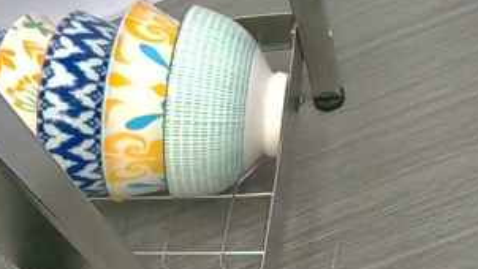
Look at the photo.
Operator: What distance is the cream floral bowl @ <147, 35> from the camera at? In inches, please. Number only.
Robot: 13.1
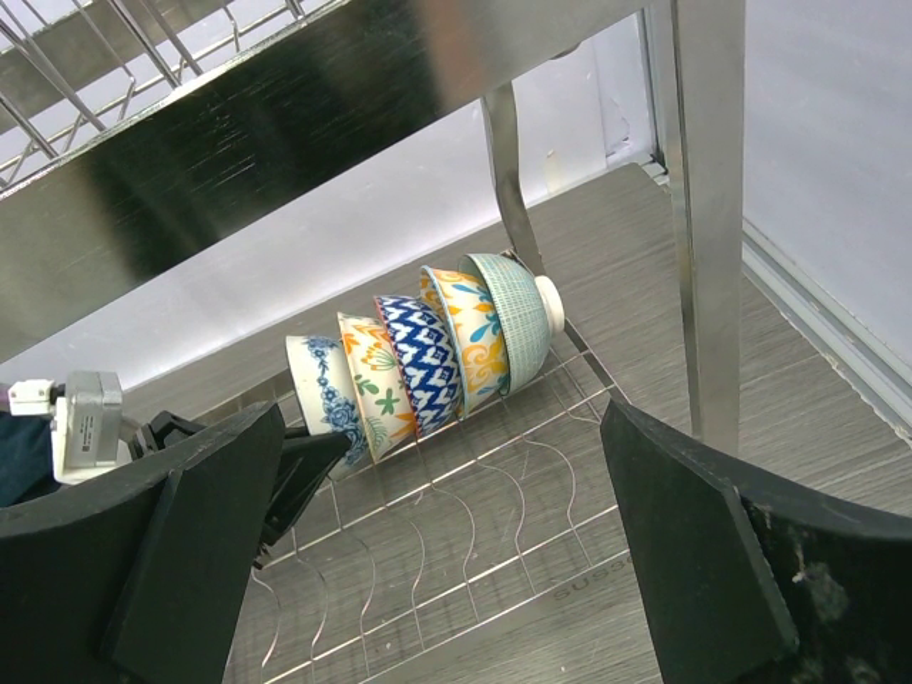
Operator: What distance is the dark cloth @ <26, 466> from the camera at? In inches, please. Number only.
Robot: 25.0
